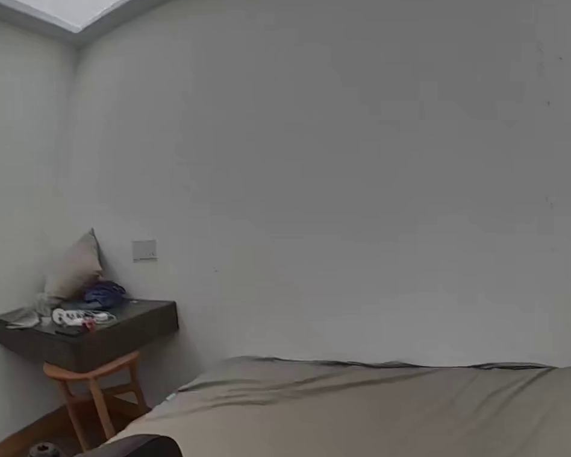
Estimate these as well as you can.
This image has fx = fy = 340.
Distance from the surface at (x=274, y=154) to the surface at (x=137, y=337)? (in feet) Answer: about 3.1 feet
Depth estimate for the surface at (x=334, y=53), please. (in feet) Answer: about 4.2 feet
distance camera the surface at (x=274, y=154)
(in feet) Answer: about 4.5 feet
